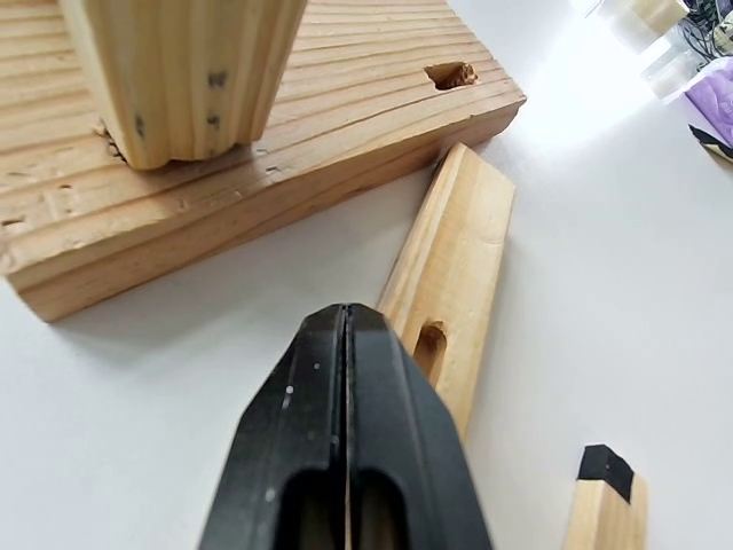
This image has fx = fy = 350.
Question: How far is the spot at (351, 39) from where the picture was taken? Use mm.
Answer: Roughly 141 millimetres from the viewpoint.

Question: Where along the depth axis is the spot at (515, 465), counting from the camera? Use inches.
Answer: Roughly 4.5 inches from the viewpoint.

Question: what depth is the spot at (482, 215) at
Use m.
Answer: That's 0.140 metres.

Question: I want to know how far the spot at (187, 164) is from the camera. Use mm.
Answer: The spot at (187, 164) sits about 89 millimetres away.

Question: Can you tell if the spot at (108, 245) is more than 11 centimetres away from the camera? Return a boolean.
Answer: false

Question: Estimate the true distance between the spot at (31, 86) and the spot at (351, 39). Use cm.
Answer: Straight line: 10.9 centimetres.

